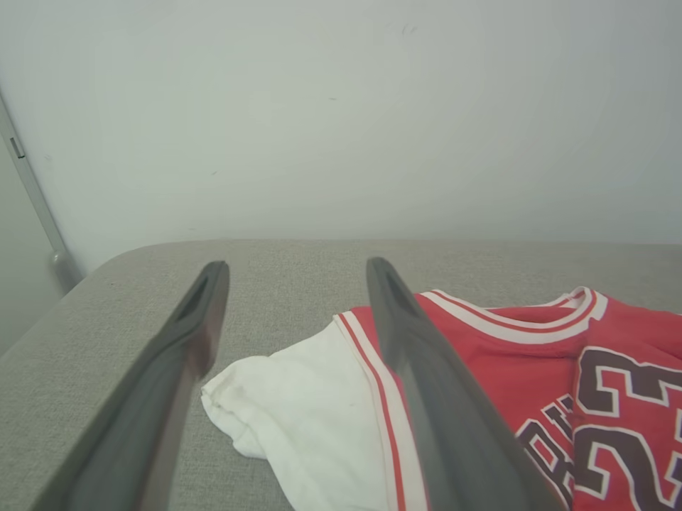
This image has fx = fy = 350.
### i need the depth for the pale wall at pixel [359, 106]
The depth is 21.0 in.

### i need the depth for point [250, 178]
The depth is 23.3 in.

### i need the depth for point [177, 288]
The depth is 14.4 in.

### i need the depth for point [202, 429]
The depth is 9.0 in.

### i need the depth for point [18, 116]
The depth is 20.5 in.

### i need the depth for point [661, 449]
The depth is 7.6 in.

